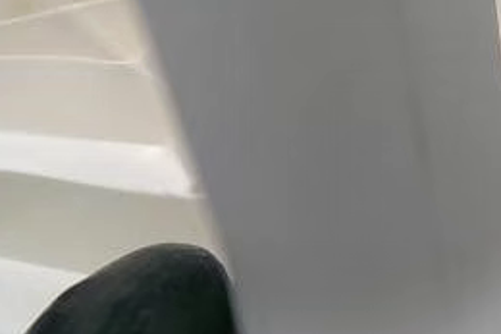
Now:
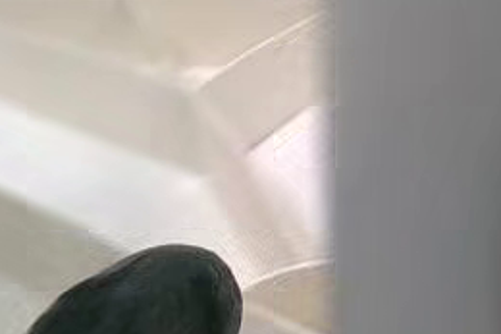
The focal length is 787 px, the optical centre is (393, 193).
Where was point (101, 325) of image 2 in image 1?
on the gripper
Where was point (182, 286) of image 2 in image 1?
on the gripper
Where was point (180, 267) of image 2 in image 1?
on the gripper
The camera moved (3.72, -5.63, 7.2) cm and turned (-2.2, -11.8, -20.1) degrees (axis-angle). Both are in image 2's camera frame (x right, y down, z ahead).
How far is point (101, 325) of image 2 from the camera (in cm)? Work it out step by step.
Same point in image 1: it moves with the camera, so can't triangulate
Depth by eye ≈ 7.2 cm
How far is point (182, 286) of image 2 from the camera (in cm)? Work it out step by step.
Same point in image 1: it moves with the camera, so can't triangulate
Depth by eye ≈ 8.4 cm
